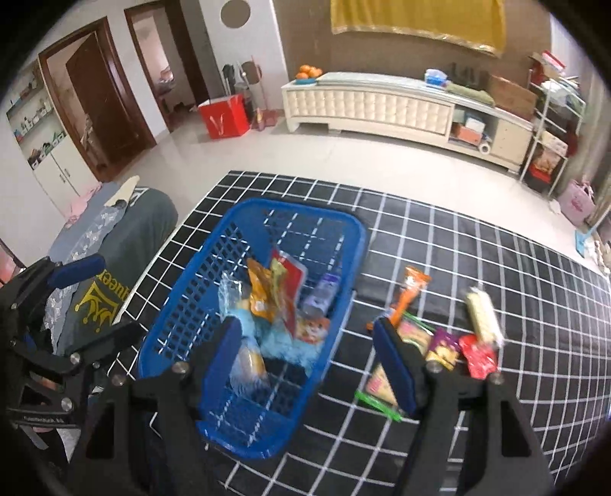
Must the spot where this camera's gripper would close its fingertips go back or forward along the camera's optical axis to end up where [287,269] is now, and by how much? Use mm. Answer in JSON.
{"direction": "forward", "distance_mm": 108}

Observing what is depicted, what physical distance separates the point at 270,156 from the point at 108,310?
124.9 centimetres

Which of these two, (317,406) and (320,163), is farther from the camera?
(320,163)

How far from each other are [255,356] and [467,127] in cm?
156.5

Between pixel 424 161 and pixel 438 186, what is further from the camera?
pixel 424 161

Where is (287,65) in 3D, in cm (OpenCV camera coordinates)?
(-15.4, -153.8, 137.0)

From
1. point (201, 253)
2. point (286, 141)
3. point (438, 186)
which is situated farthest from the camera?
point (286, 141)

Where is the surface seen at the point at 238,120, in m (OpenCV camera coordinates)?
(-0.544, -1.099, 1.561)

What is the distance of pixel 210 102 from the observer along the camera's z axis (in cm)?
146.2

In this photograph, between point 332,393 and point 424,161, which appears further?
point 424,161

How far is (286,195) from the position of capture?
46.6 cm

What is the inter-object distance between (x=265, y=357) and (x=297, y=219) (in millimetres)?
186

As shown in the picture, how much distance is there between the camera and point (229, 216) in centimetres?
27.1

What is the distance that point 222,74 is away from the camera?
56.19 inches

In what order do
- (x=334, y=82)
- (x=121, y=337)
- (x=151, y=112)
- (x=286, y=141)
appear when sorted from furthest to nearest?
1. (x=151, y=112)
2. (x=286, y=141)
3. (x=334, y=82)
4. (x=121, y=337)

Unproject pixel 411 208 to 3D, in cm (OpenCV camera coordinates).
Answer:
(19.6, -9.5, 40.3)

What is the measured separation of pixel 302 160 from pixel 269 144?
373 millimetres

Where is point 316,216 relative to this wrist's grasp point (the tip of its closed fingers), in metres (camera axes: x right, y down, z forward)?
(0.009, -0.084, 0.127)

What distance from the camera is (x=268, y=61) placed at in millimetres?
1343

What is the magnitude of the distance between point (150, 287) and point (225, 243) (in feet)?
0.803

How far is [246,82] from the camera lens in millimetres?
1489

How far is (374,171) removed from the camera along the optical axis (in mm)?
1150

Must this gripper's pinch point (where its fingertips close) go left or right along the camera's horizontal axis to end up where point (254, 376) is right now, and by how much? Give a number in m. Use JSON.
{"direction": "left", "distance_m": 0.062}

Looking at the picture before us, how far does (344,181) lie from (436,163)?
1.953ft

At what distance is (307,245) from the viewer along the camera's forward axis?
1.172 ft

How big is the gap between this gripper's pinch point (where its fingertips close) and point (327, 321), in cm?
14.7

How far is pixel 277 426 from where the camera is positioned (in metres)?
0.232
